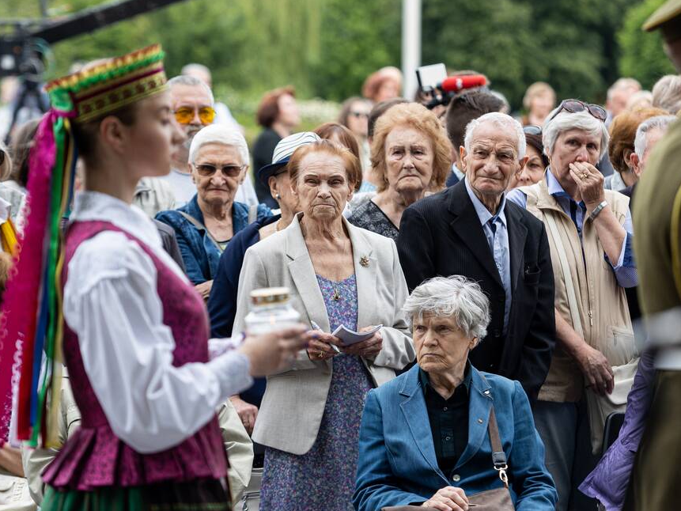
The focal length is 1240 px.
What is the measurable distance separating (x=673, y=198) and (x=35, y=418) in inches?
63.6

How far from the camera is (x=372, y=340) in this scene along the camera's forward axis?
493 cm

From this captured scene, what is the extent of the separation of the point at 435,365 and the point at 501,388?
0.28 m

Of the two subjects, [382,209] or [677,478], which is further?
[382,209]

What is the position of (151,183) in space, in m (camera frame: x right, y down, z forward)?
(-1.01, -0.38, 6.65)

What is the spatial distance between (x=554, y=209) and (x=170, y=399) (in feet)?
10.9

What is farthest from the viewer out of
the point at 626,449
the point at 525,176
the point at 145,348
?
the point at 525,176

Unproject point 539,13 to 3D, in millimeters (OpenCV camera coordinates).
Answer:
(5394, -6587, 33529)

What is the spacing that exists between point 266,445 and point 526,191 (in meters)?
1.84

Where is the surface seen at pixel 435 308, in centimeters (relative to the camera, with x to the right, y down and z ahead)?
(36, 20, 475)

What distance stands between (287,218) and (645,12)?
11672 millimetres

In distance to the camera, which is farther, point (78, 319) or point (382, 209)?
point (382, 209)

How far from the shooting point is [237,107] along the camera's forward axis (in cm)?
2722

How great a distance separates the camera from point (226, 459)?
3.10m

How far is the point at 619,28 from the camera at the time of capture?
109ft

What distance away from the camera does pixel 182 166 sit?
7102 mm

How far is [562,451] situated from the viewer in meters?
5.48

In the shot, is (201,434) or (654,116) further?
(654,116)

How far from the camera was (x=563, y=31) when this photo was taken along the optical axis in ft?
107

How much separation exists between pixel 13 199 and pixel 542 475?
10.6ft

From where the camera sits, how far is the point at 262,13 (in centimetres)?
3200

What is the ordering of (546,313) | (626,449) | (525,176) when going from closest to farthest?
(626,449) → (546,313) → (525,176)

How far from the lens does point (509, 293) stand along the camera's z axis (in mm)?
5288
